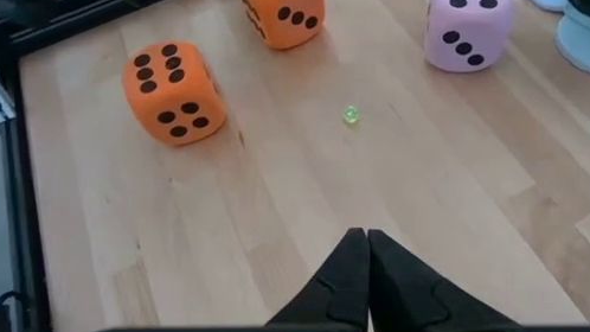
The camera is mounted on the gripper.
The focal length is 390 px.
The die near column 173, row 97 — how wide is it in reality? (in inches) 3.2
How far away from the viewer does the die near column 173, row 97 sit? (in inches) 14.5
